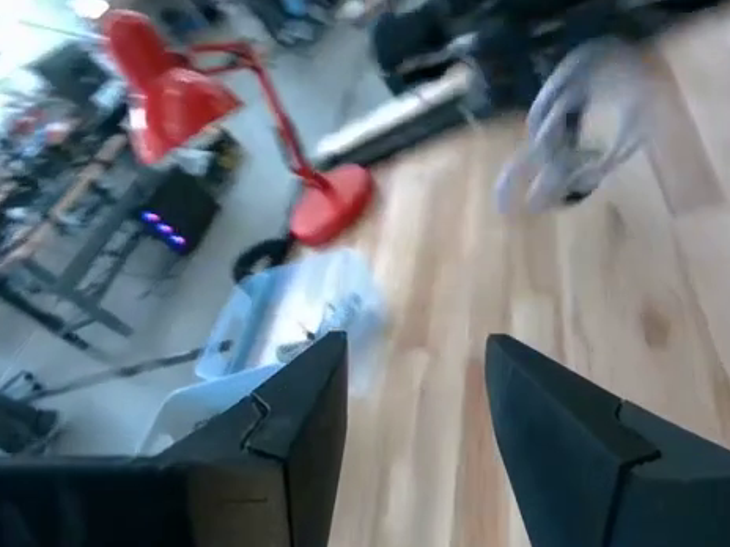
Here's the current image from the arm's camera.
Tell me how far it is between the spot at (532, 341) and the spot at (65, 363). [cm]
389 centimeters

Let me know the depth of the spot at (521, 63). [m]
0.27 meters

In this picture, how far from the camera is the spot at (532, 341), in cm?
43 centimeters

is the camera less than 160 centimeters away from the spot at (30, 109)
nope

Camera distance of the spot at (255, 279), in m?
0.70 meters

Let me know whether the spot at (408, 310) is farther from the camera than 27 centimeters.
yep

